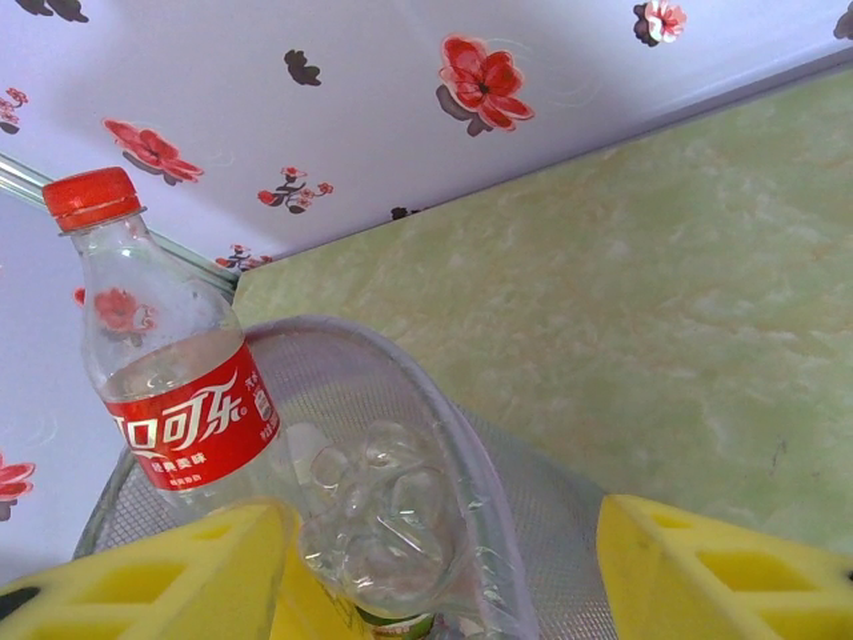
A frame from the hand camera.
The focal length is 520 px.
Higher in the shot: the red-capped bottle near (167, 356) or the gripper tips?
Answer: The red-capped bottle near (167, 356).
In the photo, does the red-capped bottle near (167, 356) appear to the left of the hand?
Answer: Yep.
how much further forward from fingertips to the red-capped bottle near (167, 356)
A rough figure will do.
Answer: Around 0.11 meters.
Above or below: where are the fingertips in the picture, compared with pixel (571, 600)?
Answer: Above.
